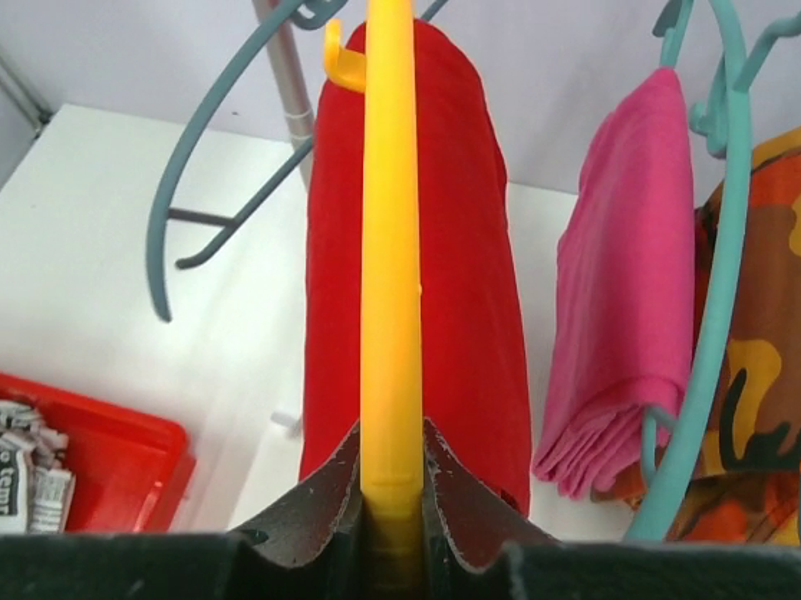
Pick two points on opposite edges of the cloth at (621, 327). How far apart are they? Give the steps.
Physical span: about 30.6 cm
Edge pixels: (603, 488), (650, 78)
Apparent span = sqrt((650 - 603)^2 + (488 - 78)^2) = 413 px
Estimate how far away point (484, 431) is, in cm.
19.6
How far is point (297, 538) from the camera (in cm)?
7.2
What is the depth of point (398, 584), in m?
0.093
